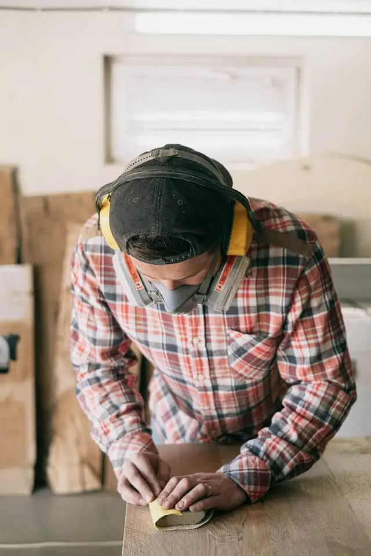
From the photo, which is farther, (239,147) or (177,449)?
(239,147)

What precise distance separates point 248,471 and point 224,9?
7.39 feet

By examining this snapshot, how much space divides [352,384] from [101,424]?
2.05 ft

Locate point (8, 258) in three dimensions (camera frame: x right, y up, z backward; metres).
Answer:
(-0.94, 0.11, -2.75)

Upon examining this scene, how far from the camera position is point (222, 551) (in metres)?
0.96

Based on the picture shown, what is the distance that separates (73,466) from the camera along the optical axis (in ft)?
8.91

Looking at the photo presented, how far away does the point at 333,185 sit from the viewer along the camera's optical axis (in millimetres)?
2586

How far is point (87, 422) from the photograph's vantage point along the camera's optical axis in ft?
8.86

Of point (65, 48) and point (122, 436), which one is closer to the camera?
point (122, 436)

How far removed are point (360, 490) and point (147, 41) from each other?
7.60ft

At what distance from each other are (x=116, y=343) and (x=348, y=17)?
6.91ft

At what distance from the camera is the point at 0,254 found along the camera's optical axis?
2.75 meters

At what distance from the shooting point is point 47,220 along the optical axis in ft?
9.05

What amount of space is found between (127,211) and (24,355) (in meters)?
2.00

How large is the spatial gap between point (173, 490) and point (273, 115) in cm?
224

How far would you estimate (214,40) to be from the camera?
2662 mm

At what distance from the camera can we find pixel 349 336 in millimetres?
2219

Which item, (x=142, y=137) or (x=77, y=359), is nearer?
(x=77, y=359)

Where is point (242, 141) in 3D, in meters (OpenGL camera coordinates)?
(0.31, 0.74, -2.81)

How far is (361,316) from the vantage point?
2236 mm

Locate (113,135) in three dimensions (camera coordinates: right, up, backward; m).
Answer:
(-0.39, 0.76, -2.78)
